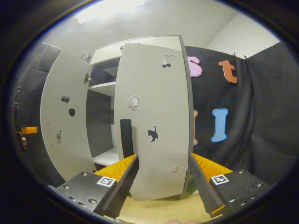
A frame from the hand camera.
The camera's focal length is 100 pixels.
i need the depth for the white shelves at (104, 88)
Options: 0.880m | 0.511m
0.511m
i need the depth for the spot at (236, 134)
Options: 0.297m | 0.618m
0.618m
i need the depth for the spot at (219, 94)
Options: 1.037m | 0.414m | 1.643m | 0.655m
0.655m
